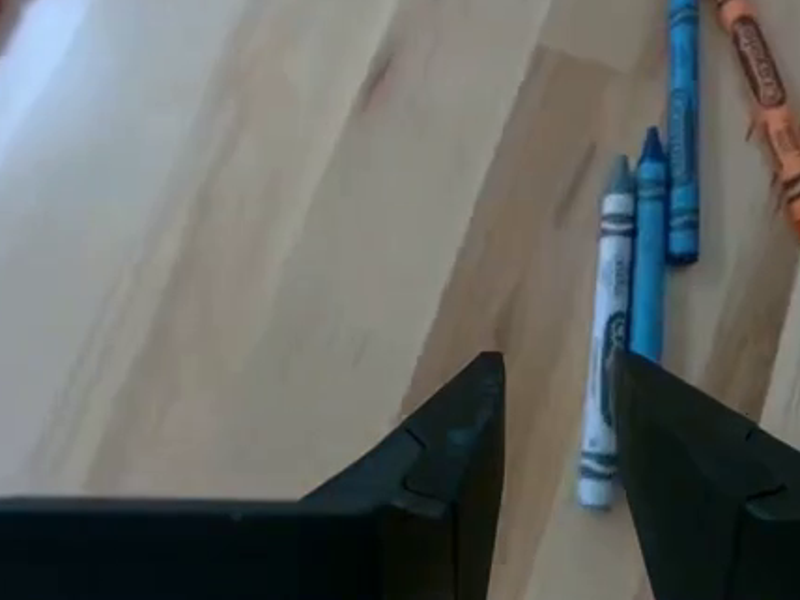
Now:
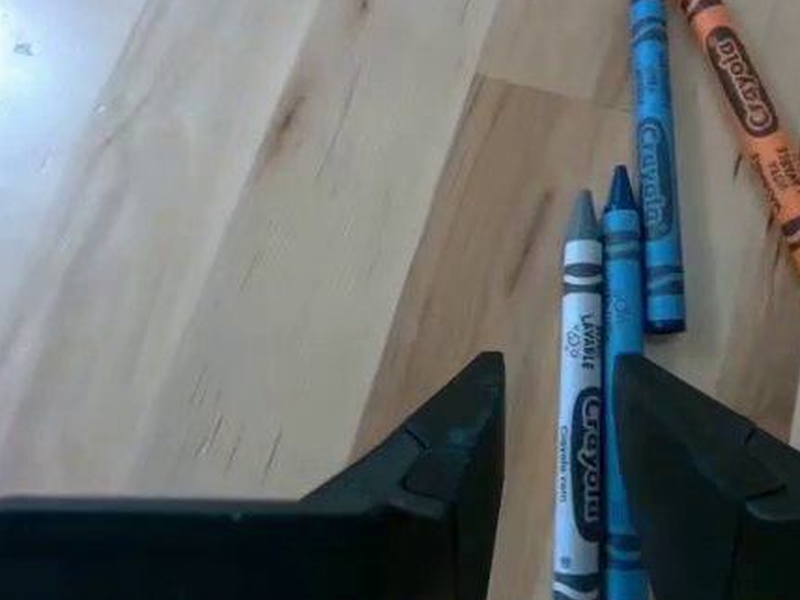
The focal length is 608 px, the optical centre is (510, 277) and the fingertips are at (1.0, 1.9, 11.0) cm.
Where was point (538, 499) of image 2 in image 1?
[571, 398]
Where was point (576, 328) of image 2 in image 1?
[610, 264]
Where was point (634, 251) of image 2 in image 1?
[660, 195]
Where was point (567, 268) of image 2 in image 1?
[604, 216]
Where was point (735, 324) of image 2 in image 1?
[739, 259]
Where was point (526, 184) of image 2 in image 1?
[575, 137]
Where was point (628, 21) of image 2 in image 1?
[667, 6]
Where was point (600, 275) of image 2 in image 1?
[631, 222]
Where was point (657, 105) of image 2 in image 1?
[686, 78]
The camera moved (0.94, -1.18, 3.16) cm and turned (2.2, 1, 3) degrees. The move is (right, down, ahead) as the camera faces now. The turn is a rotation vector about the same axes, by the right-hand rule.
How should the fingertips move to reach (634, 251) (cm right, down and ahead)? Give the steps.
Match in image 1: (660, 195)
Lens distortion: small
Corrected for the turn = (660, 195) rotated by (-2.2, -1, -3) degrees = (644, 212)
Shift in y = 212 - 251 = -39 px
Pixels from centre = 212 - 277 = -65 px
Depth = (focal length * move down - pixels from centre * move ahead) / shift = (608 * (-1.18) - (-65) * 3.16) / (-39) = (-717.44 - (-205.4)) / (-39) = -512.04 / (-39) = 13.1 cm
Right of the camera = (x - centre x) * depth / focal length = (634 - 510) * 13.1 / 608 = 2.7 cm
Down from the camera = (y - centre y) * depth / focal length = (251 - 277) * 13.1 / 608 = -0.6 cm
From the fingertips = (right, down, depth) - fingertips = (2.7, -0.6, 13.1) - (1.0, 1.9, 11.0) = (1.7, -2.5, 2.1) cm
Between the fingers? no
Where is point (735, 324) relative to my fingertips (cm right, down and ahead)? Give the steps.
Match in image 1: (739, 259)
Lens distortion: small
Corrected for the turn = (739, 259) rotated by (-2.2, -1, -3) degrees = (726, 271)
Shift in y = 271 - 324 = -53 px
Pixels from centre = 271 - 277 = -6 px
Depth = (focal length * move down - pixels from centre * move ahead) / shift = (608 * (-1.18) - (-6) * 3.16) / (-53) = (-717.44 - (-18.96)) / (-53) = -698.48 / (-53) = 13.2 cm
Right of the camera = (x - centre x) * depth / focal length = (735 - 510) * 13.2 / 608 = 4.9 cm
Down from the camera = (y - centre y) * depth / focal length = (324 - 277) * 13.2 / 608 = 1.0 cm
From the fingertips = (right, down, depth) - fingertips = (4.9, 1.0, 13.2) - (1.0, 1.9, 11.0) = (3.9, -0.9, 2.2) cm
Between the fingers? no
